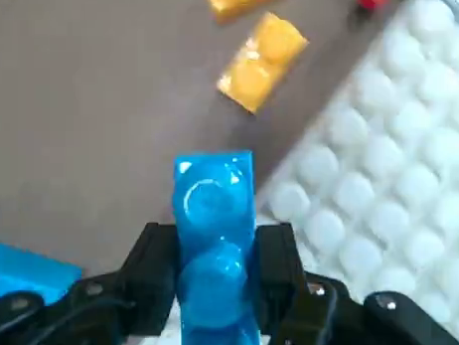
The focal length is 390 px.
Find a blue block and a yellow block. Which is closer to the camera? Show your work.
Blue block: pixel (213, 199), depth ≈ 12.2 cm
Yellow block: pixel (265, 56), depth ≈ 24.5 cm
Compare the depths: 12.2 < 24.5
Closer to the camera: blue block
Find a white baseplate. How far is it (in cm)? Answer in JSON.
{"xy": [417, 189], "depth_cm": 26.1}
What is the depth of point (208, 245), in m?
0.123
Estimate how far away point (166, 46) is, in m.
0.297
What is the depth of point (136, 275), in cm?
10.7
